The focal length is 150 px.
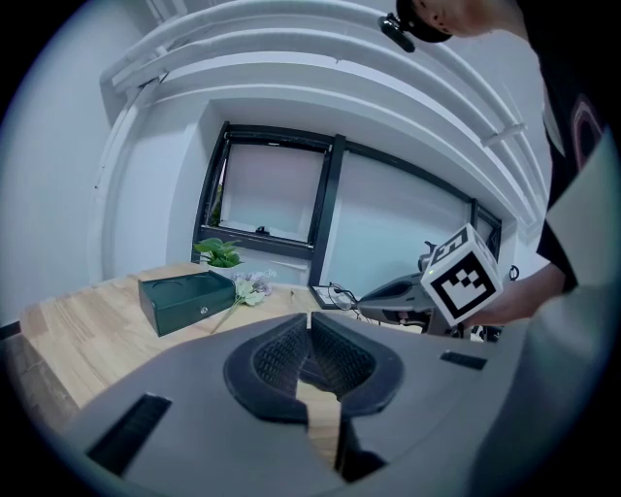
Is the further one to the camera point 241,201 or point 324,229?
point 241,201

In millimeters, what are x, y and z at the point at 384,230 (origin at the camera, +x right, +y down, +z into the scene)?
(622, -120, 1125)

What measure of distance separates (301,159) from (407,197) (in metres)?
0.952

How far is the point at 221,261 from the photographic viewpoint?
481 mm

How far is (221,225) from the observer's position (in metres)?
1.129

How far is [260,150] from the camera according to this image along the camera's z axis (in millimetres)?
1018

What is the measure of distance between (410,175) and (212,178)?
165.7 centimetres

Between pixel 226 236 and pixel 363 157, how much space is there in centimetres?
122.8

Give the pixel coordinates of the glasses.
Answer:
(340, 294)

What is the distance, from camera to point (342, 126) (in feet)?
2.759

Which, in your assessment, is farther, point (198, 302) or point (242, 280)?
point (242, 280)

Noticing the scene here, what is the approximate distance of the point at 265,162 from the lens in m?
1.042

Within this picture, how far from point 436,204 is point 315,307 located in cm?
151.9

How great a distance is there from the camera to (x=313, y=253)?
99.9cm

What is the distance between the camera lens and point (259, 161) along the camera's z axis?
103.9 centimetres

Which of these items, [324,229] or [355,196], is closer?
[324,229]

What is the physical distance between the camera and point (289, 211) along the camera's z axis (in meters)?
1.143

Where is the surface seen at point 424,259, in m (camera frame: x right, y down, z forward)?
(0.155, 0.020, 0.167)
